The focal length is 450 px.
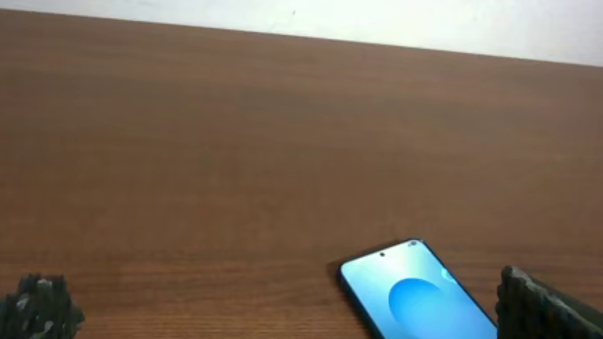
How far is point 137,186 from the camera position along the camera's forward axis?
0.346 meters

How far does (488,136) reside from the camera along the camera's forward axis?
494 mm

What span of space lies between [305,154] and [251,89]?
0.385ft

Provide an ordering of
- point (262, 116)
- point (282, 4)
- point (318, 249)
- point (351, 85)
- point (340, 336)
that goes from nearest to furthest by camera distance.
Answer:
point (340, 336)
point (318, 249)
point (262, 116)
point (351, 85)
point (282, 4)

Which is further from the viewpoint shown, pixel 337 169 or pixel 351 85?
pixel 351 85

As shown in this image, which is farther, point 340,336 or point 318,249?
point 318,249

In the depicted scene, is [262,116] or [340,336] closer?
[340,336]

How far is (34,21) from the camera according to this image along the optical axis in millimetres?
520

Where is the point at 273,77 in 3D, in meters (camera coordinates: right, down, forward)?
(-0.032, -0.106, 0.514)

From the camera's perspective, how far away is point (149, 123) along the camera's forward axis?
409mm

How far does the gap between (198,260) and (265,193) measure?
0.276ft

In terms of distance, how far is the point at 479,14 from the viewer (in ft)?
2.072

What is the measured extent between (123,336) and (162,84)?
11.03 inches

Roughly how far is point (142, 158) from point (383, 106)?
0.267 meters

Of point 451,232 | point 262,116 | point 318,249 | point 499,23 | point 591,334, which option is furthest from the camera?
point 499,23

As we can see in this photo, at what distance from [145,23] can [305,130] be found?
0.284 metres

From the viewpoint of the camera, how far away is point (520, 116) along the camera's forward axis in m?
0.541

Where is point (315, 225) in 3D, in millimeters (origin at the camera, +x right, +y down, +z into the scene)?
(10, 42, 347)

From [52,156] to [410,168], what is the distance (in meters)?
0.308

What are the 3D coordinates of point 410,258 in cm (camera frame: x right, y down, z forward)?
(7.6, 6.2, 32.5)

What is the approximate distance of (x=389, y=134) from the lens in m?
0.463

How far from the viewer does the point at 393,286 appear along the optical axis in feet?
1.004

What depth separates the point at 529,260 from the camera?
35.8 cm
